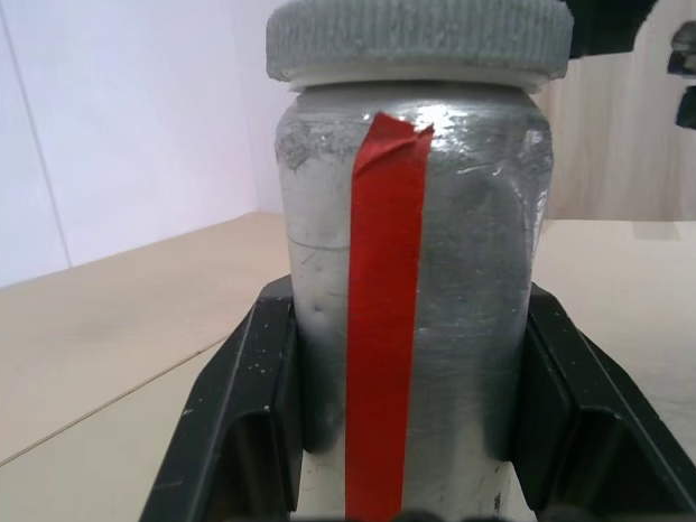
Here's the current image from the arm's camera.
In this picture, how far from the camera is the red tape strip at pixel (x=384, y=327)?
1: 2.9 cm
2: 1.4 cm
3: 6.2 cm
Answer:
3
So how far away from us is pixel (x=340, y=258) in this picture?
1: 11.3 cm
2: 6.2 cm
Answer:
2
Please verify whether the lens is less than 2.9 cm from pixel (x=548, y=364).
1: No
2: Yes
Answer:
1
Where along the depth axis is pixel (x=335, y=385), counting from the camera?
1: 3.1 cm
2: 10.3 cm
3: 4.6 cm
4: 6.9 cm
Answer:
4
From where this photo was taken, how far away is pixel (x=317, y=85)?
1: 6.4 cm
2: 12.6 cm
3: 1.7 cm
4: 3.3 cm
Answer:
1
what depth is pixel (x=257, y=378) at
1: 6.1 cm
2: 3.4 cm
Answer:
1
